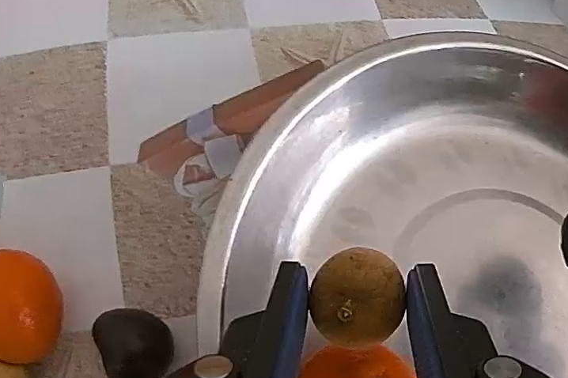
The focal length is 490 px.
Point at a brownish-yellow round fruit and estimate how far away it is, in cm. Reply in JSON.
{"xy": [357, 289], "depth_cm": 11.3}
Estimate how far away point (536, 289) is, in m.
0.187
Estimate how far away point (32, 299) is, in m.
0.117
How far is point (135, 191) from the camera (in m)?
0.167
